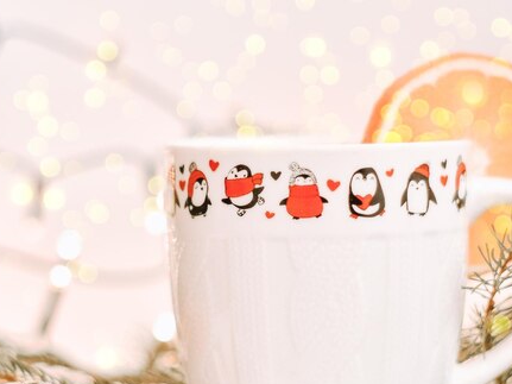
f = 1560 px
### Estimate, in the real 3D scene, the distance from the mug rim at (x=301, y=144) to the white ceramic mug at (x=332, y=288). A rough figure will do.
0.08 m

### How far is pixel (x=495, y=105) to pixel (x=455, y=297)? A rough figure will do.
0.12 m

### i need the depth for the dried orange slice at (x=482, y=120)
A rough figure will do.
0.53 m

